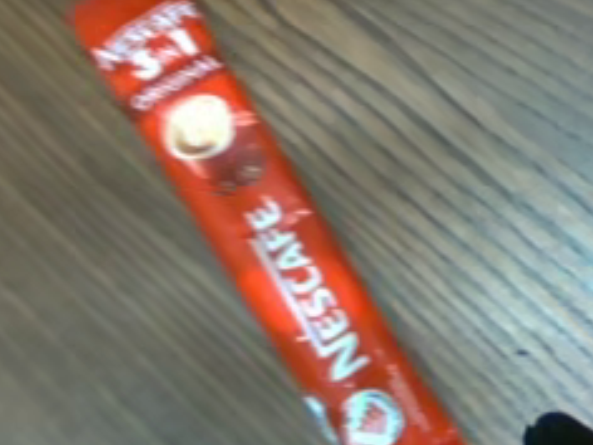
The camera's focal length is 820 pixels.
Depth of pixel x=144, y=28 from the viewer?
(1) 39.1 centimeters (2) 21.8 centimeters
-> (2)
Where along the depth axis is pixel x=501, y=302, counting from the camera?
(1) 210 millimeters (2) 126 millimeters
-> (1)
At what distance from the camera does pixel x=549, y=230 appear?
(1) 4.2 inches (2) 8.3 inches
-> (2)
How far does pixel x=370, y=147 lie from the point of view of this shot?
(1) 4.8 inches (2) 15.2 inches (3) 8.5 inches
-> (3)
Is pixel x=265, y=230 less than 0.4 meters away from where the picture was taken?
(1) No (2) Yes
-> (2)
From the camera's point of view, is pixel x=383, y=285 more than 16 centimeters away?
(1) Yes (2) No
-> (1)
